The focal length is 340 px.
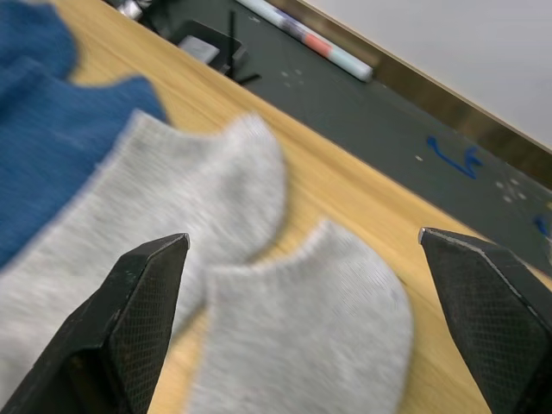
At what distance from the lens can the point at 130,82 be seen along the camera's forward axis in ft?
0.736

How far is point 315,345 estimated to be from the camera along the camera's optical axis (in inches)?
6.49

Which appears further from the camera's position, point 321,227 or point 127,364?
point 321,227

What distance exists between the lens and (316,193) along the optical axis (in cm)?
20.2

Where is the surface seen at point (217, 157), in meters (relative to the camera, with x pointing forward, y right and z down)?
(0.200, -0.035, -0.028)

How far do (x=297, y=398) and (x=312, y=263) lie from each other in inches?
2.55

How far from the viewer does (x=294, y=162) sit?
21.0cm

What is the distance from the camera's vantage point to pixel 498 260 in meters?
0.072

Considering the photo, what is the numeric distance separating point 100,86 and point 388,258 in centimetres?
21.3

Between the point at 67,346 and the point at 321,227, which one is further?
the point at 321,227

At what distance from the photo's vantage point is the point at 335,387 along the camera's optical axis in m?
0.157

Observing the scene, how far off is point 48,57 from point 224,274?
195mm

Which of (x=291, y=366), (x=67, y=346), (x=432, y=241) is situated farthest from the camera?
(x=291, y=366)

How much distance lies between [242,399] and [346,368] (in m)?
0.051

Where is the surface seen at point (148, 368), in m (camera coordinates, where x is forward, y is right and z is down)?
(0.072, -0.028, 0.035)

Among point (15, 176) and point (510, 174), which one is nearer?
point (15, 176)

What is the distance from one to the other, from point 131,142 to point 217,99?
0.205 ft

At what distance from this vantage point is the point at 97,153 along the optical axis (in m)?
0.200

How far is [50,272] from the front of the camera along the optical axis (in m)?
0.168

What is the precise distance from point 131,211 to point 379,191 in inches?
5.68

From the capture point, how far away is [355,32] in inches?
38.35

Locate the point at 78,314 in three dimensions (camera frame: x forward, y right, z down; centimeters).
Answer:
(6.2, -3.7, 2.0)

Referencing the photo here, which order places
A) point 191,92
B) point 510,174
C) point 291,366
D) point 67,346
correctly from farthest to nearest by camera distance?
point 510,174
point 191,92
point 291,366
point 67,346
